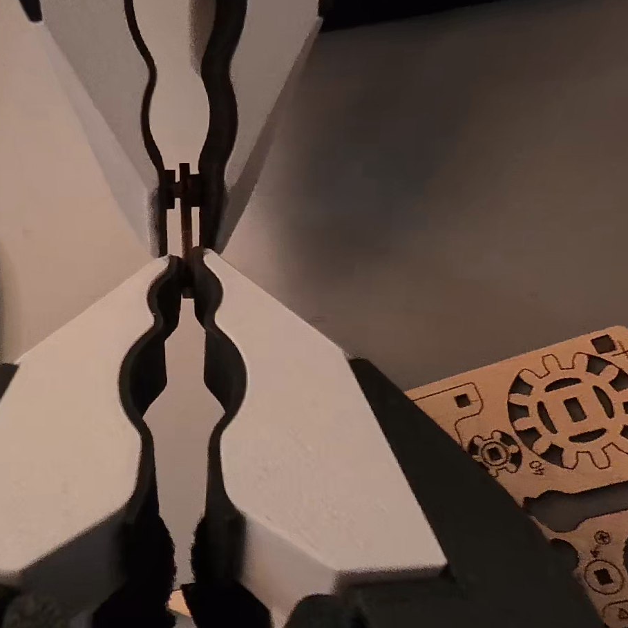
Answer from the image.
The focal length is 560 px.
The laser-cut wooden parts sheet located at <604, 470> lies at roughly 16.1 centimeters from the camera.
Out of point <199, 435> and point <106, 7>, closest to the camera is point <106, 7>.
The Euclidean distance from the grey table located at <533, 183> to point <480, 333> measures 4.8 centimeters.
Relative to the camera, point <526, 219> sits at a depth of 18.1 centimeters.
